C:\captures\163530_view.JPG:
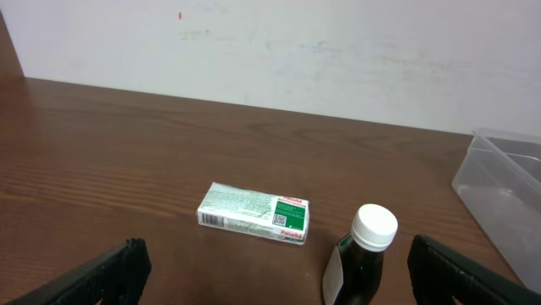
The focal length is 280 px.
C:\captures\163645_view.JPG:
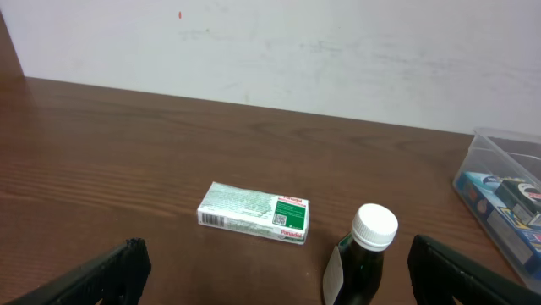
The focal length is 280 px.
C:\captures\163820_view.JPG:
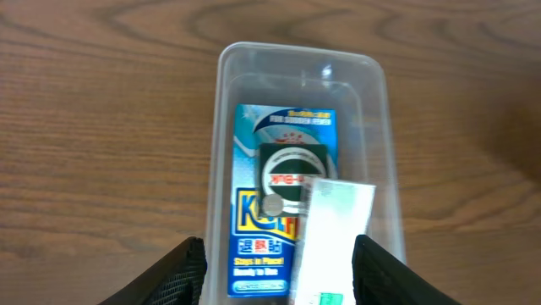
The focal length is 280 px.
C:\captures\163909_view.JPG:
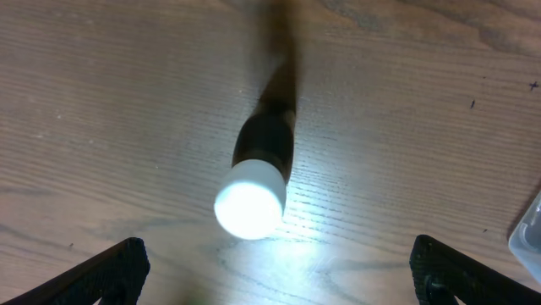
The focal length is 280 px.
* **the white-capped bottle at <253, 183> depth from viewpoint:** 111 mm
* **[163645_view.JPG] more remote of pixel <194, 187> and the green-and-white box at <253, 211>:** Pixel <194, 187>
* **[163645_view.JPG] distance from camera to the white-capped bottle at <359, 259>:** 206 mm
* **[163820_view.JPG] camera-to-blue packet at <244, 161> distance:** 248 mm
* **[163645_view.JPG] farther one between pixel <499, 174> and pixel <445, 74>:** Pixel <445, 74>
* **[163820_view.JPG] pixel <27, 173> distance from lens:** 250 mm
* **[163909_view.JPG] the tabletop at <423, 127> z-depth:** 204 mm
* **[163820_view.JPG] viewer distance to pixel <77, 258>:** 239 mm
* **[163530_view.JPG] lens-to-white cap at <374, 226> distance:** 194 mm
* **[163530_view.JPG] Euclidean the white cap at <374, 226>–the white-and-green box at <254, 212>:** 146 mm
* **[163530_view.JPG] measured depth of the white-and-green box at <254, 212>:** 305 mm
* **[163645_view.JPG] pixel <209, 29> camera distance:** 543 mm
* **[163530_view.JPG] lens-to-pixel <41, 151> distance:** 399 mm
